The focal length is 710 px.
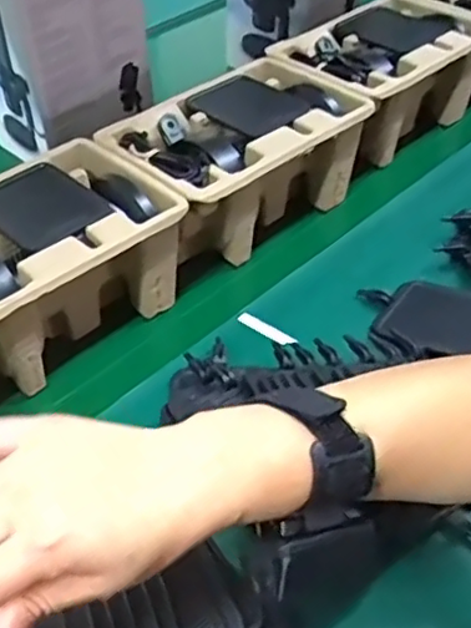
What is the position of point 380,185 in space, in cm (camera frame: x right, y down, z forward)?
(16.0, -14.3, 80.3)

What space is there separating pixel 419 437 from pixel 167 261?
0.921ft

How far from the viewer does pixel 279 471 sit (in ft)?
1.044

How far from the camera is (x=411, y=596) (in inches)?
17.10

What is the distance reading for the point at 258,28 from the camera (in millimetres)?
919

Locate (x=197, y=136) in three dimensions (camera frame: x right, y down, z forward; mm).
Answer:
(-36, -166, 667)

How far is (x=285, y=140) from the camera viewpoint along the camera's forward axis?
2.052 feet

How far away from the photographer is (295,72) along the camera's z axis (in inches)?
27.85

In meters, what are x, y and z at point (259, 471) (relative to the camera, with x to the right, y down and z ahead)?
(0.011, 0.071, 0.319)

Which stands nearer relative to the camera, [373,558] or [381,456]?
[381,456]

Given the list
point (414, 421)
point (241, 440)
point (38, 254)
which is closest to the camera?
point (241, 440)

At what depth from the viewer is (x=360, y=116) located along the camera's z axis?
0.664 meters

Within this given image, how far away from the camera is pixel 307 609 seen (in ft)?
1.361

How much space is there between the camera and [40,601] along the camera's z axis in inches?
11.51

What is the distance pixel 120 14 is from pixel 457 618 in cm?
63.3

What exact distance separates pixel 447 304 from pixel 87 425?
38.2 centimetres

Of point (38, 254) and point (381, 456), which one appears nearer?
point (381, 456)

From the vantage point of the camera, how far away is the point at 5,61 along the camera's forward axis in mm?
713

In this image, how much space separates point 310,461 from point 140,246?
277 mm

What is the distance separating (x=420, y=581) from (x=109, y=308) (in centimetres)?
32.9

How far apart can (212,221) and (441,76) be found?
0.357 m

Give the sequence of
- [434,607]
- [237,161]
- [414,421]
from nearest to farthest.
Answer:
[414,421] → [434,607] → [237,161]
